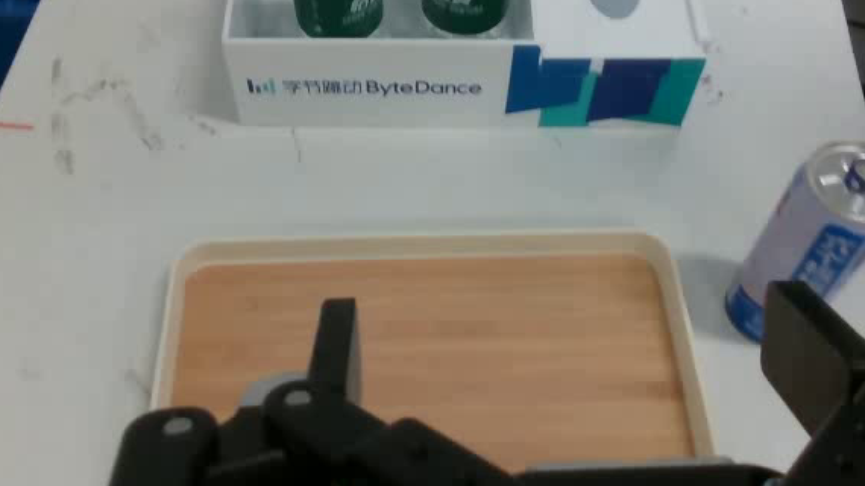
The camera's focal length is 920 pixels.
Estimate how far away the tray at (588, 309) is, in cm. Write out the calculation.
Physical size ≈ 27.5 cm
Edges: (157, 359), (691, 348)
Size in the image = √((691 − 157)² + (359 − 348)²) = 534 px
Distance = focal length × physical size / size in the image = 920 × 27.5 / 534 = 47.4 cm
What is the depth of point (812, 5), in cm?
64.4
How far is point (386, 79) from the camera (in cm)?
55.7
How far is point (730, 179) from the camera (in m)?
0.556
